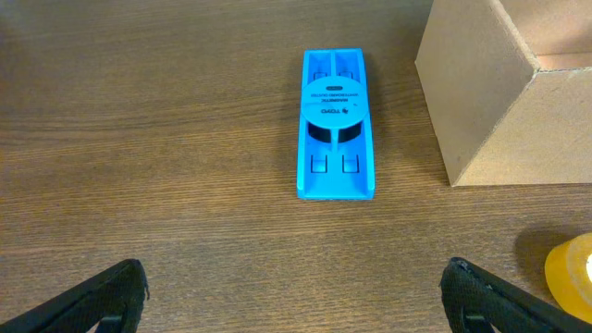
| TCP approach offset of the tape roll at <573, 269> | 0.048 metres |
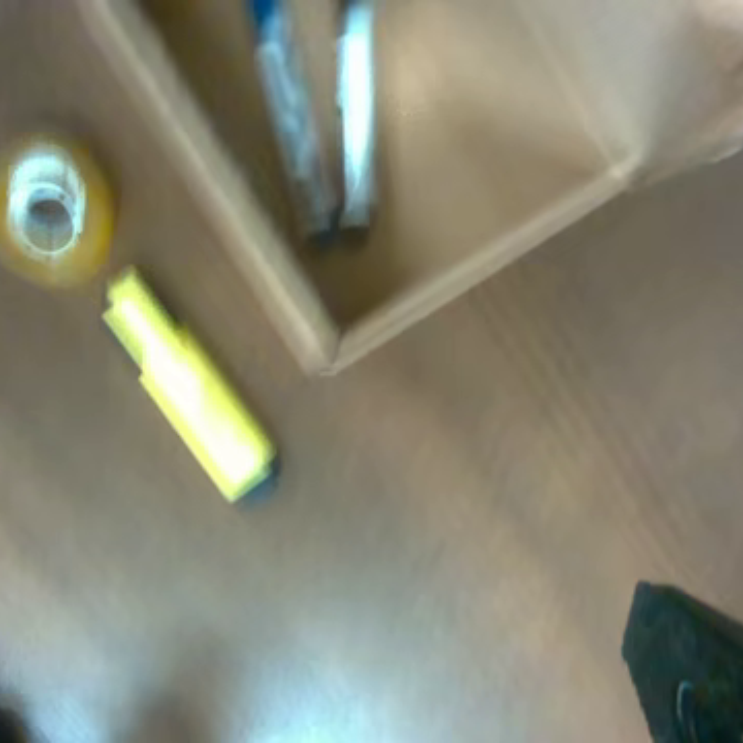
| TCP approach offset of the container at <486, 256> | 0.262 metres |
